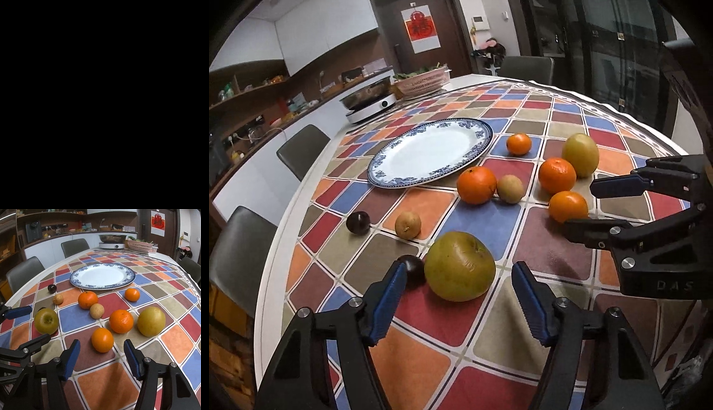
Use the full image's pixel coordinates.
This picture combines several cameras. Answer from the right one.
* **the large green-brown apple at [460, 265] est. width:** 4.7 cm
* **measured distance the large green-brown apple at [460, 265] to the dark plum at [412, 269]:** 5.2 cm
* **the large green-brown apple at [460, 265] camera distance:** 11.3 cm
